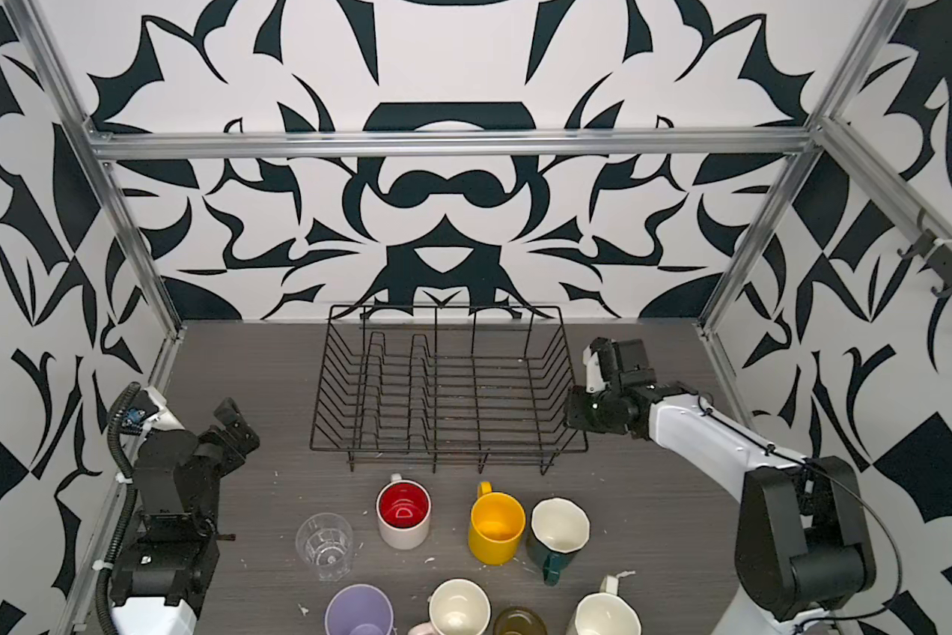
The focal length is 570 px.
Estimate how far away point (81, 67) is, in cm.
88.0
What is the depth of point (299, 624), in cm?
84.5
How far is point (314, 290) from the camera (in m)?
1.23
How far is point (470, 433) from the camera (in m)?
1.04
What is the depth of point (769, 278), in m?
1.08
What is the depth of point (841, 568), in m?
0.49
